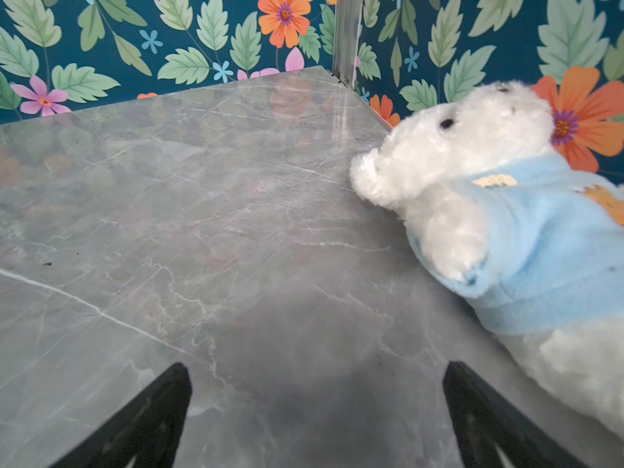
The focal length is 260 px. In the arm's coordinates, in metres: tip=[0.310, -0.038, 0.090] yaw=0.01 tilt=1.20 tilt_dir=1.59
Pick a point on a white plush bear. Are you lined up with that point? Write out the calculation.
White plush bear: pixel (548, 244)
Spot straight below the gripper: (315, 421)
Offset right in the image ≈ 0.110 m
Offset up in the image ≈ 0.053 m
Image right, in the arm's axes = (cos(yaw), sin(yaw)) = (cos(0.01), sin(0.01)) = (1.000, 0.010)
Image up, in the arm's axes = (-sin(yaw), cos(yaw)) = (-0.010, 1.000)
Move = offset right × image right + offset up × image up = 0.110 × (1.000, 0.010) + 0.053 × (-0.010, 1.000) = (0.109, 0.054) m
Goal = tip + move = (0.310, -0.038) + (0.109, 0.054) = (0.419, 0.016) m
Length of the move = √(0.109² + 0.054²) = 0.122 m
Lined up (within 0.02 m)? 0.122 ≥ 0.02, so no
